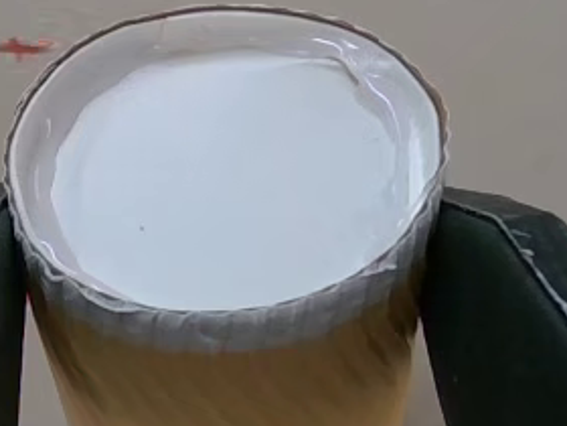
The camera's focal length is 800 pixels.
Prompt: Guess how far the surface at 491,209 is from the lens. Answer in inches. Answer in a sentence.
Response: The range from the camera to the surface at 491,209 is 3.5 in.

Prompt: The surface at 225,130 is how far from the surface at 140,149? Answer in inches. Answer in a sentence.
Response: The distance from the surface at 140,149 to the surface at 225,130 is 0.4 in.

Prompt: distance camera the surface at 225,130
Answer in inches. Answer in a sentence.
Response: From the lens, the surface at 225,130 is about 4.0 in away.

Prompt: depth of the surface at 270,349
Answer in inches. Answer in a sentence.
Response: The surface at 270,349 sits 3.3 in from the camera.

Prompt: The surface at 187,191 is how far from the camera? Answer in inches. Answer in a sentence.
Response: The surface at 187,191 lies at roughly 3.7 in from the camera.

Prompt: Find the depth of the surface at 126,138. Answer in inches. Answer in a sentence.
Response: Seen from the camera, the surface at 126,138 lies at a depth of 4.0 in.

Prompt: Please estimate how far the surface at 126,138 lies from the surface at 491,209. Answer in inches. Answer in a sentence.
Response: Between the surface at 126,138 and the surface at 491,209, the distance is 1.7 in.

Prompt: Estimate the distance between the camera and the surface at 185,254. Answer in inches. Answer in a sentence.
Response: The surface at 185,254 lies at roughly 3.4 in from the camera.

